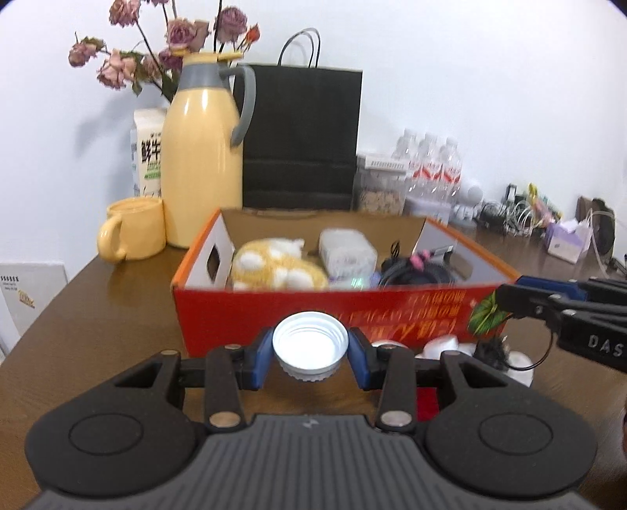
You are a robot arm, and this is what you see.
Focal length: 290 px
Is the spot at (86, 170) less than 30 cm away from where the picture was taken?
No

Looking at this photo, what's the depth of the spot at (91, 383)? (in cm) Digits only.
17.4

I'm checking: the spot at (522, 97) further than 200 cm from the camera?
No

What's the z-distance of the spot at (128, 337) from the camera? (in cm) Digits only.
23.5

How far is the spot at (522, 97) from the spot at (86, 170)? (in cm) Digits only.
128.8

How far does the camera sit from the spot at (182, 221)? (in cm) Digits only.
41.6

